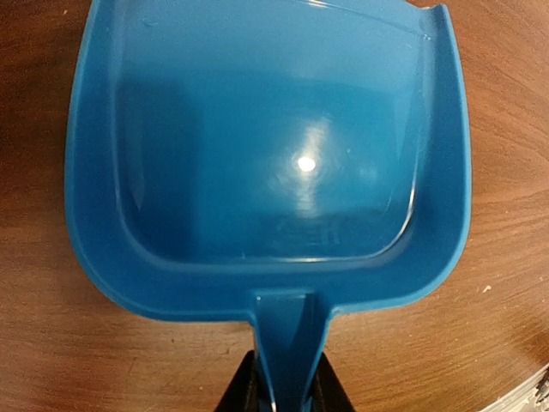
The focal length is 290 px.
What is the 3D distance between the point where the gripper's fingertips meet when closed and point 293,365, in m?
0.026

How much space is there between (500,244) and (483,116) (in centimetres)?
8.4

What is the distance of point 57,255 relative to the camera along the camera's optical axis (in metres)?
0.094

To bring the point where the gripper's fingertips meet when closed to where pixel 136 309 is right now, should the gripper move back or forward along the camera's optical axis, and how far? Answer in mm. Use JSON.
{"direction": "back", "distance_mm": 30}

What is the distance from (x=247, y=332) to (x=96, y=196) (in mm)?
86

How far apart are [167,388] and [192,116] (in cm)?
13.1

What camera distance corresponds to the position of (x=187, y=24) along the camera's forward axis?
80mm

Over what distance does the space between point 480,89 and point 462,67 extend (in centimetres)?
1.7

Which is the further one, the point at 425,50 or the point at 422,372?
the point at 422,372

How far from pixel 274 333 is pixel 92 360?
0.109 meters

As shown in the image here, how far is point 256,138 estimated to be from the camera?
0.094 metres

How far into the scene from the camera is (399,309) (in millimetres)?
140

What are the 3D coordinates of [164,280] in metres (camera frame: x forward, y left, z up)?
(0.082, 0.036, -0.020)

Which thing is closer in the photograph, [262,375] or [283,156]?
[262,375]

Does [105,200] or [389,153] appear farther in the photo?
[389,153]

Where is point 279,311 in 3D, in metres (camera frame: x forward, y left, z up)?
(0.072, 0.001, -0.025)

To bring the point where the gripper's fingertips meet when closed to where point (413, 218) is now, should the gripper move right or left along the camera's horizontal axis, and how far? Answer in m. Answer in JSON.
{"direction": "right", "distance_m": 0.053}

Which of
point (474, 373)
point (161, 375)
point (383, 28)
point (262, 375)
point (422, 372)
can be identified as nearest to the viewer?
point (262, 375)

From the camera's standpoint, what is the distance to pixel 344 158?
0.102m

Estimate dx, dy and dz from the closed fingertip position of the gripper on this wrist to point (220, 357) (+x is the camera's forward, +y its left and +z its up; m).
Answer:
(0.031, 0.030, -0.015)

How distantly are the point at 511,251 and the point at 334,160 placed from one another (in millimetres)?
158

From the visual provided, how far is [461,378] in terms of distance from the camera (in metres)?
0.187

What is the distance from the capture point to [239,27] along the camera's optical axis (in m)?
0.085

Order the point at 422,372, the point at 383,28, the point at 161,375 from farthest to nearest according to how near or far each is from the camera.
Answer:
1. the point at 422,372
2. the point at 161,375
3. the point at 383,28

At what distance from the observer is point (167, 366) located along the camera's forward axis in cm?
12.0

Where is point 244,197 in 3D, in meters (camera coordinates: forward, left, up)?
(0.097, 0.012, 0.006)

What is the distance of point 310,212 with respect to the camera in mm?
102
